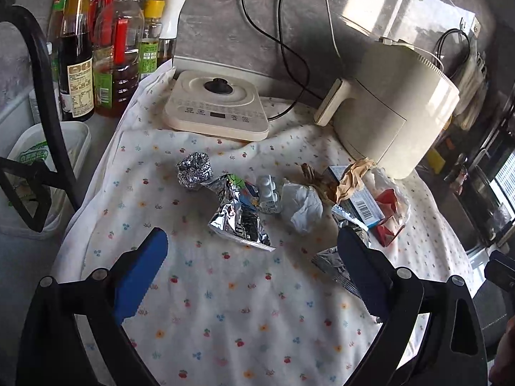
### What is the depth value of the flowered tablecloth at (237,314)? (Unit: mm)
roughly 160 mm

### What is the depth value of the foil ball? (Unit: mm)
roughly 231 mm

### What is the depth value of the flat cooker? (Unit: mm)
roughly 360 mm

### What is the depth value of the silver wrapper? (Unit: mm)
roughly 220 mm

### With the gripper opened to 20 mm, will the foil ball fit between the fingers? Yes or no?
no

